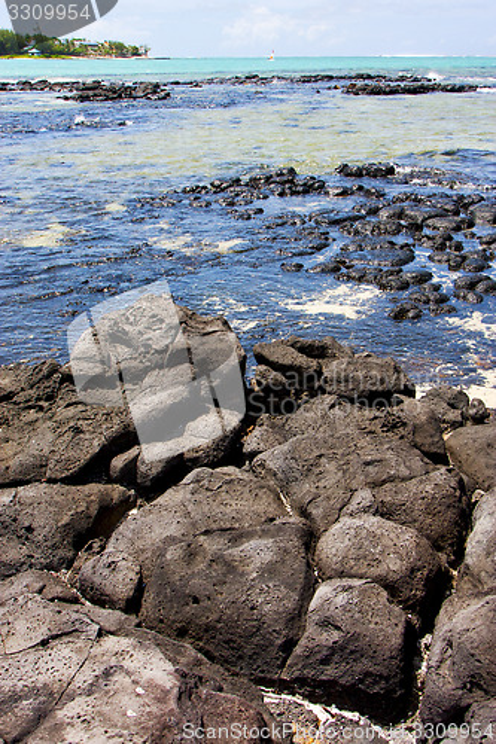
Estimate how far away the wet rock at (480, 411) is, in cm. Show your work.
Opposite edges: (477, 398), (477, 424)
True size ≈ 30.4 cm
Size in the image = 424 − 398 = 26 px
Focal length ≈ 630 px
Distance = focal length × true size ÷ size in the image = 630 × 30.4 ÷ 26 = 736.6 cm
